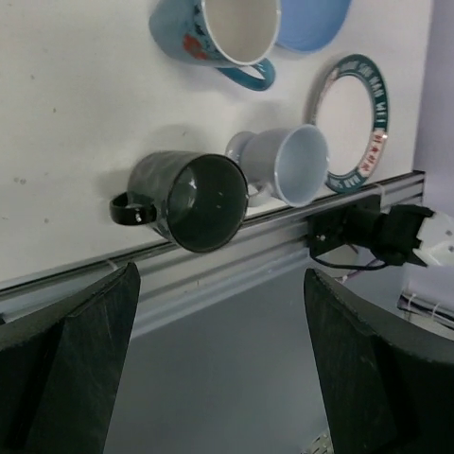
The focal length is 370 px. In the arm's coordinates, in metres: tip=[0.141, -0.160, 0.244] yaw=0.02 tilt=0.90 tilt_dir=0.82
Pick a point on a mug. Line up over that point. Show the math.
Mug: at (227, 35)
Going straight down, the gripper lands at: (49, 190)
Error right in the image ≈ 0.143 m
Error up in the image ≈ 0.131 m
Image right, in the arm's axes = (cos(yaw), sin(yaw)) = (cos(0.02), sin(0.02)) = (1.000, 0.020)
Image up, in the arm's axes = (-sin(yaw), cos(yaw)) = (-0.020, 1.000)
Move = error right × image right + error up × image up = 0.143 × (1.000, 0.020) + 0.131 × (-0.020, 1.000) = (0.140, 0.134) m
New position = tip + move = (0.141, -0.160) + (0.140, 0.134) = (0.281, -0.026) m
Length of the move = √(0.140² + 0.134²) = 0.194 m
Lined up to begin with (within 0.02 m)? 0.194 ≥ 0.02, so no
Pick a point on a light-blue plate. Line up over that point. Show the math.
Light-blue plate: at (310, 23)
Going straight down, the gripper lands at: (49, 190)
Error right in the image ≈ 0.327 m
Error up in the image ≈ 0.180 m
Image right, in the arm's axes = (cos(yaw), sin(yaw)) = (cos(0.02), sin(0.02)) = (1.000, 0.020)
Image up, in the arm's axes = (-sin(yaw), cos(yaw)) = (-0.020, 1.000)
Move = error right × image right + error up × image up = 0.327 × (1.000, 0.020) + 0.180 × (-0.020, 1.000) = (0.323, 0.187) m
New position = tip + move = (0.141, -0.160) + (0.323, 0.187) = (0.464, 0.027) m
Length of the move = √(0.323² + 0.187²) = 0.373 m
Lined up to begin with (within 0.02 m)? 0.373 ≥ 0.02, so no
